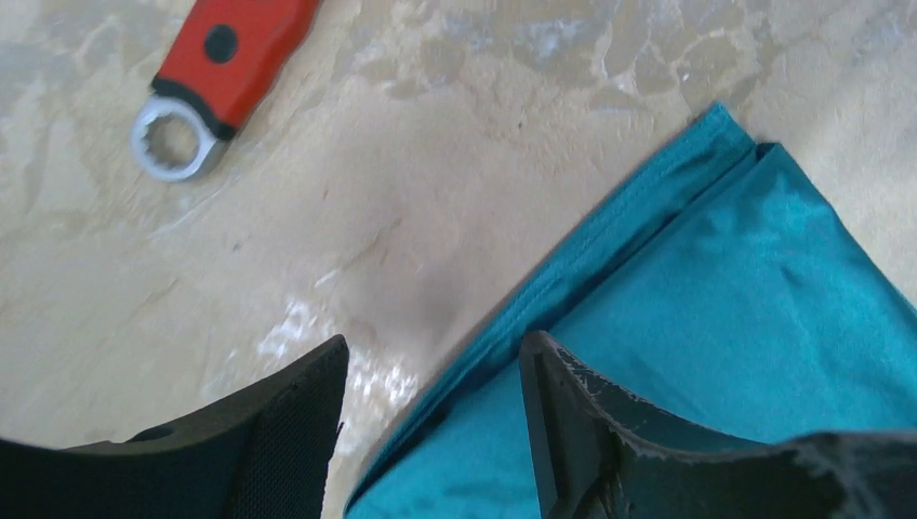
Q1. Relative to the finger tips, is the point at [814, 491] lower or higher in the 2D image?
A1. lower

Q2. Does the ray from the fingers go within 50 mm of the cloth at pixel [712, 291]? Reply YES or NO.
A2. NO

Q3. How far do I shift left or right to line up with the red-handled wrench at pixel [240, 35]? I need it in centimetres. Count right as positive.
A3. -7.4

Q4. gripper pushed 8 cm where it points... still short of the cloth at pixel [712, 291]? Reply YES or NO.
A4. NO

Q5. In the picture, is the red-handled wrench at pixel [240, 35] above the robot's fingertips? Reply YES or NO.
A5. YES

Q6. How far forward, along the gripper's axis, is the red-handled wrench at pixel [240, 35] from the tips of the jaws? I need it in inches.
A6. 3.6

